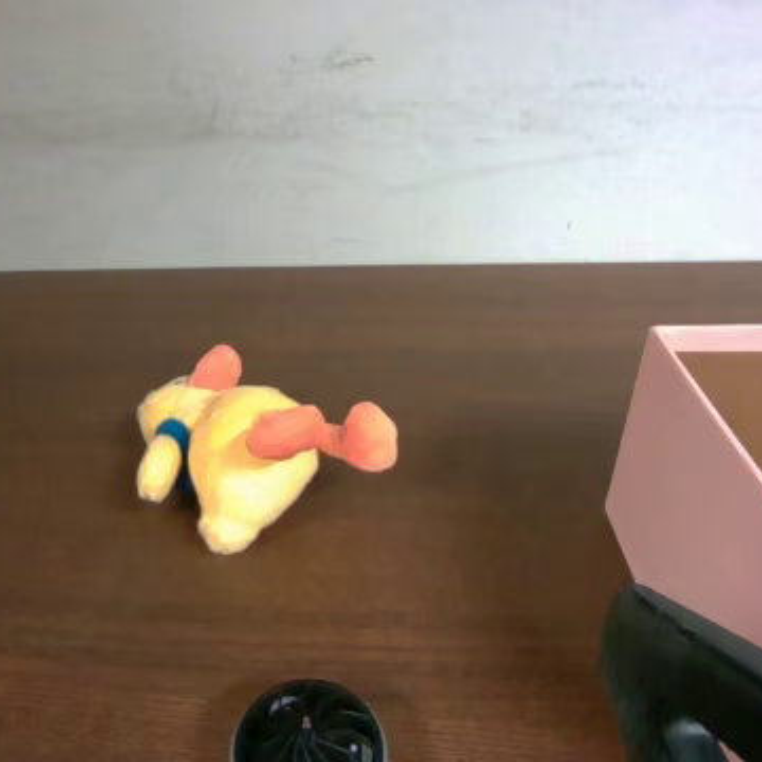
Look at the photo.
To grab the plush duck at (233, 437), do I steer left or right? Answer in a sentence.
The plush duck at (233, 437) is positioned to the gripper's left.

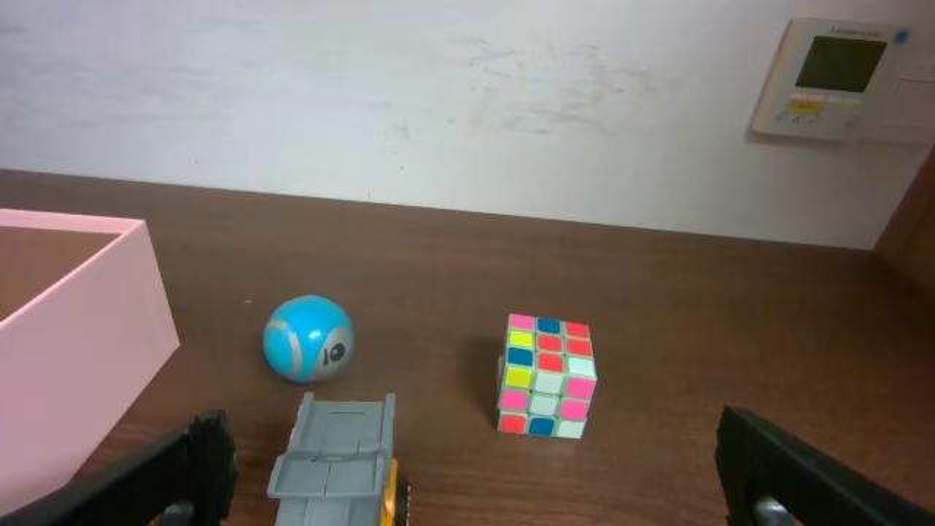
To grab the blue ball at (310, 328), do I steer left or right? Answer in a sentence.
The blue ball at (310, 328) is positioned to the gripper's left.

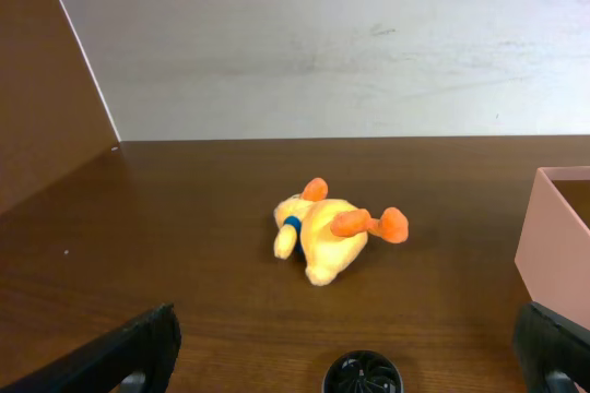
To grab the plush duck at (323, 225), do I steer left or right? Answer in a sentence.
The plush duck at (323, 225) is positioned to the gripper's left.

